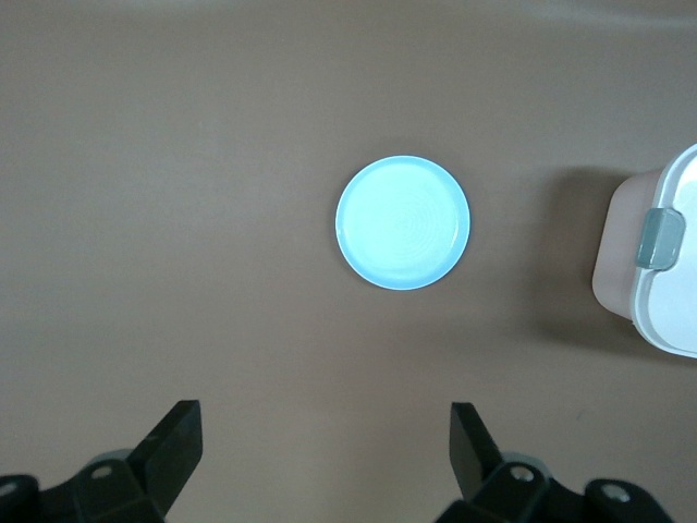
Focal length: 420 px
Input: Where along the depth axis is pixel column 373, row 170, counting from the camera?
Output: About 58.7 centimetres.
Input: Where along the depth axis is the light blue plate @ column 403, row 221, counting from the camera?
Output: About 59.9 centimetres.
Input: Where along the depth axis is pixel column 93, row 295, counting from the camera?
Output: About 62.3 centimetres.
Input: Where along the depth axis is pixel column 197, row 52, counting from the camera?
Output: About 58.8 centimetres.
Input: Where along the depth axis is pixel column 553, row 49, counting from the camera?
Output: About 58.0 centimetres.
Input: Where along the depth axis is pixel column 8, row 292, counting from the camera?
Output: About 62.4 centimetres.
